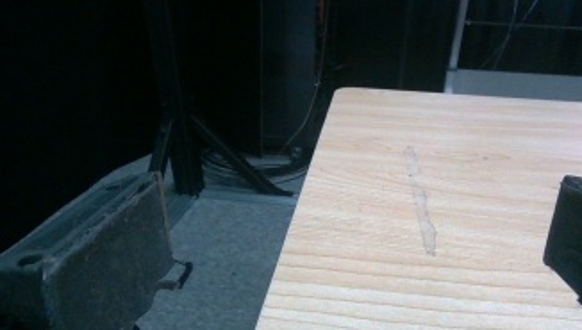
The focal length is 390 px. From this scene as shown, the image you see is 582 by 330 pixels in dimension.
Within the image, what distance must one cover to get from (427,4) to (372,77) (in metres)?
0.401

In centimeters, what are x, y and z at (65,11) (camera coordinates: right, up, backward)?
(-55.0, 37.6, -99.9)

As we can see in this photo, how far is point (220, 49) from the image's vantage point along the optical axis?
134.2 centimetres

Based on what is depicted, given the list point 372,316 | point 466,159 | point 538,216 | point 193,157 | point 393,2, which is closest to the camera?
point 372,316

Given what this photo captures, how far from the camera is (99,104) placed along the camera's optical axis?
114.9 cm

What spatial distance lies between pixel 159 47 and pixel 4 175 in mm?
513

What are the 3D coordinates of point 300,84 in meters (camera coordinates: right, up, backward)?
(0.040, 0.299, -1.457)

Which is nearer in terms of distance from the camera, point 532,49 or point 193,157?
point 193,157

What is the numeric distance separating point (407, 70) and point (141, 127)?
1223 millimetres

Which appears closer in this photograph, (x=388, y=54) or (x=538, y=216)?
(x=538, y=216)

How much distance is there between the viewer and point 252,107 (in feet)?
4.659

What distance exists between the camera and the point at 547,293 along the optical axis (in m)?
0.180

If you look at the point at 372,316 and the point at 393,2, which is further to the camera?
the point at 393,2

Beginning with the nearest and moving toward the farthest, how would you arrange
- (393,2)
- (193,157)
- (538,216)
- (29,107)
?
(538,216) → (29,107) → (193,157) → (393,2)

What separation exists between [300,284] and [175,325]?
0.820m

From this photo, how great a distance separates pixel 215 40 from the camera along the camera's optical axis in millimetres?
1332

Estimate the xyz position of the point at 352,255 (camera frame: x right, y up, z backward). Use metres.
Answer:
(0.034, -0.050, -0.210)

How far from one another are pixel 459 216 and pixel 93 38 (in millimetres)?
1123

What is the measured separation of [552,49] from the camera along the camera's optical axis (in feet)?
5.829

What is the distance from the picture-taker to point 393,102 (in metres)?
0.461

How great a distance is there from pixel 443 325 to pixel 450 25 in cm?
181.7

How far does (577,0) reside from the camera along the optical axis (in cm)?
167.8

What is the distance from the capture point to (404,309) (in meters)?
0.175
